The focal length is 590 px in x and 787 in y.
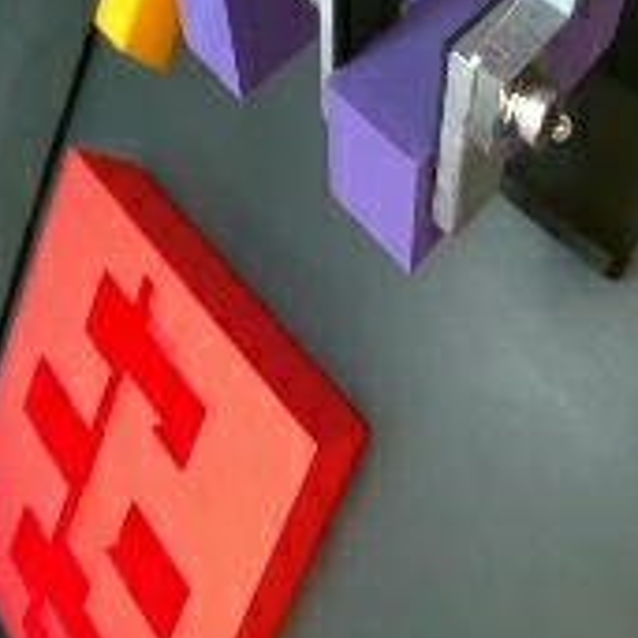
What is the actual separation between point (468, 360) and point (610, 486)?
0.08 meters

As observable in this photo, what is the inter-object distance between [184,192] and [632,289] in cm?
28.2

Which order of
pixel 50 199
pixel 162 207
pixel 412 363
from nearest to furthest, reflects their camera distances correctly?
pixel 412 363 → pixel 162 207 → pixel 50 199

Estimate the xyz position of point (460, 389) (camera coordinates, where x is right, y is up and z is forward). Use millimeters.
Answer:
(72, -27, 294)

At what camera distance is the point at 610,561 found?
25.6 centimetres

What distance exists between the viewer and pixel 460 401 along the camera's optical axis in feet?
0.96

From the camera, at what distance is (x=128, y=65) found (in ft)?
1.43

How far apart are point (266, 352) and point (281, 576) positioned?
8.9 centimetres

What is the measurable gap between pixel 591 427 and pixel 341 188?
0.547ft

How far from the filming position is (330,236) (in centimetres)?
33.7

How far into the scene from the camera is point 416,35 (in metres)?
0.15

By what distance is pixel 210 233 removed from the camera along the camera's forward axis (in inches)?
15.31

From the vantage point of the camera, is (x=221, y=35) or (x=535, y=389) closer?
(x=221, y=35)

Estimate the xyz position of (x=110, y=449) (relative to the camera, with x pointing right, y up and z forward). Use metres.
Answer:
(-0.128, -0.060, 0.376)

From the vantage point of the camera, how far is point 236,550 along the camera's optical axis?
30.6 cm

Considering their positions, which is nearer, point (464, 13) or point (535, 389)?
point (464, 13)

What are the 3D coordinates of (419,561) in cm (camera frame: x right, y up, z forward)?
(5.3, -9.4, 30.7)

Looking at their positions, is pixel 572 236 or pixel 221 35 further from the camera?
pixel 572 236

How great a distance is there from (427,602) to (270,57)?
221 mm

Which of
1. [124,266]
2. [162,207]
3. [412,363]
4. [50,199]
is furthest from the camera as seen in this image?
[50,199]

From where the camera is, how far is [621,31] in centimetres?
23.0

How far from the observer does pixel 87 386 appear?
0.37m

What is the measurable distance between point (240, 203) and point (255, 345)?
87 mm
